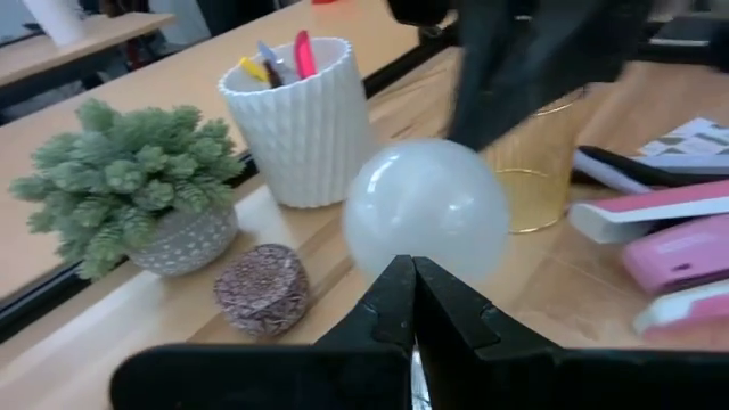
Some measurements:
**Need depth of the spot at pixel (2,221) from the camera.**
46.6 centimeters.

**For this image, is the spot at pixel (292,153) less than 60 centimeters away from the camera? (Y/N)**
Y.

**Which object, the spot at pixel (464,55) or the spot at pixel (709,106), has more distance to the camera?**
The spot at pixel (709,106).

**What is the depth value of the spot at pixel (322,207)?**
35.3 centimeters.

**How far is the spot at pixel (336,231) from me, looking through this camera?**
32.4 centimeters.

